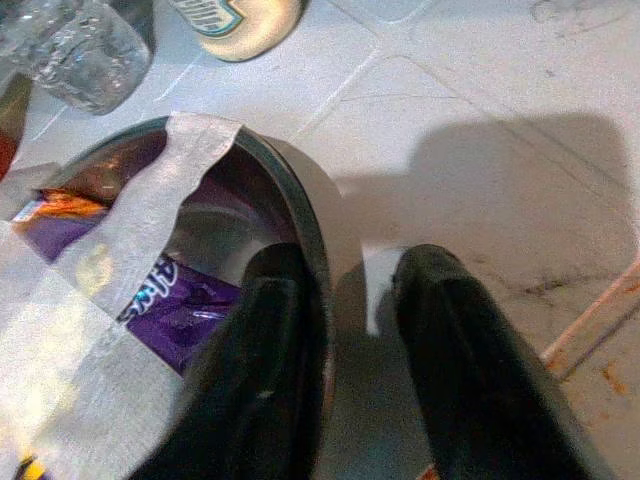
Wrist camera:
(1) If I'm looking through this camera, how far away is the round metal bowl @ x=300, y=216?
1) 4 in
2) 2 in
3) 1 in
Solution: 1)
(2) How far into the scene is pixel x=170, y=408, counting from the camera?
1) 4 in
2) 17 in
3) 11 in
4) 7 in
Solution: 1)
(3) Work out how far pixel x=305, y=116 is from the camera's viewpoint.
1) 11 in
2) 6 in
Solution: 2)
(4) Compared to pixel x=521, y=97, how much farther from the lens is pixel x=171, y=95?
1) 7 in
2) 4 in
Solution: 2)
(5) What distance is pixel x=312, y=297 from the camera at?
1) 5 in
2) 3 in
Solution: 2)
